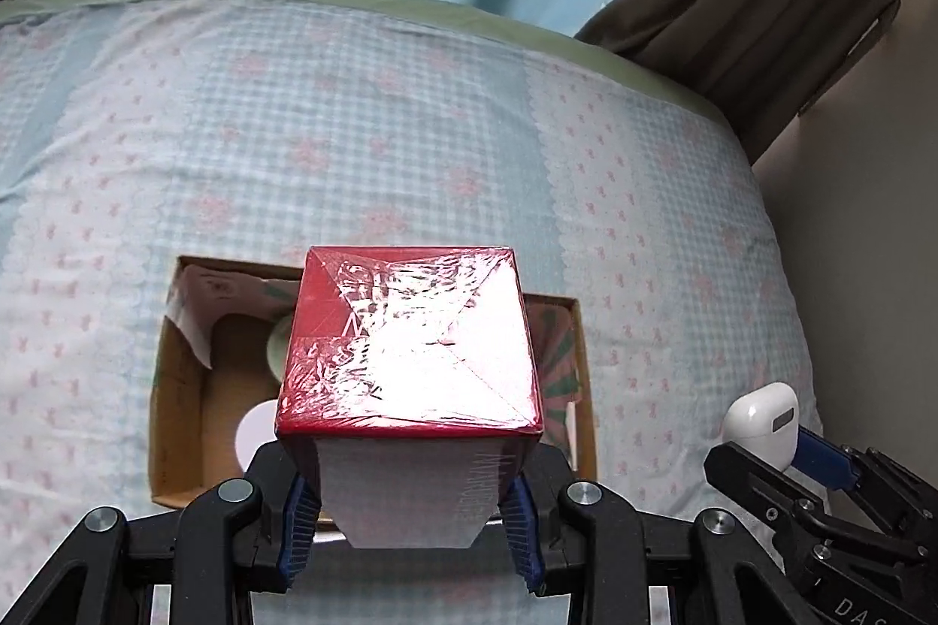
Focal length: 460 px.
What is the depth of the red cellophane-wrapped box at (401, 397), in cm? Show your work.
Real size ≈ 4.0 cm
Opposite edges: (279, 397), (540, 397)
Apparent size = 540 - 279 = 261 px
Depth = focal length × real size / apparent size = 460 × 4.0 / 261 = 7.0 cm
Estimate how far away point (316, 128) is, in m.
0.484
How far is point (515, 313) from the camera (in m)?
0.076
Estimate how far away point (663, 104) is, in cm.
66.0
